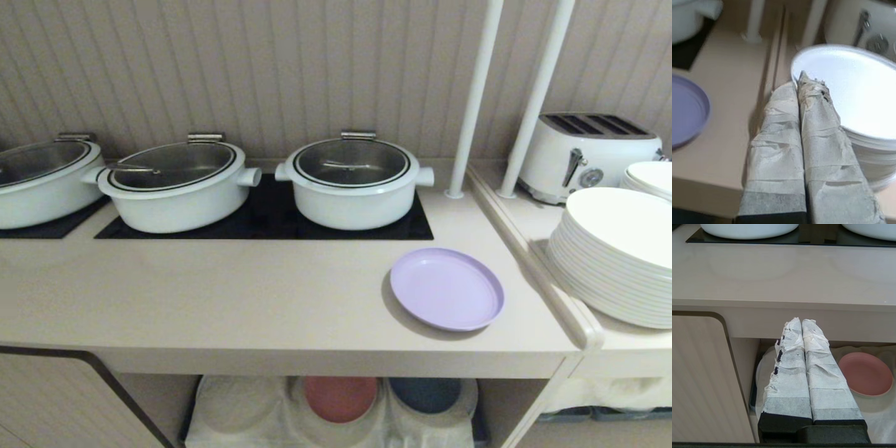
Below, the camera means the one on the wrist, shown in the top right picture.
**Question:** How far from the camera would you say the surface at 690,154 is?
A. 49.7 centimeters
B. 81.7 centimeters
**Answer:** A. 49.7 centimeters

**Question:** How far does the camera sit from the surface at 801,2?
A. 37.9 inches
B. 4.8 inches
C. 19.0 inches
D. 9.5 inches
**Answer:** A. 37.9 inches

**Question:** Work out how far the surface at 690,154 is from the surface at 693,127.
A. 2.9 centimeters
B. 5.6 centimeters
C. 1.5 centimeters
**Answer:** B. 5.6 centimeters

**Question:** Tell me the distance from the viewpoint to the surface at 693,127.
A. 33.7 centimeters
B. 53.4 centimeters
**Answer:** B. 53.4 centimeters

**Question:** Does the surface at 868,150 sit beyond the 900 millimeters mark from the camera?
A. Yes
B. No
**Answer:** B. No

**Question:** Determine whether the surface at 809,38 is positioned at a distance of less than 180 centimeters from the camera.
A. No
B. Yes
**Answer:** B. Yes

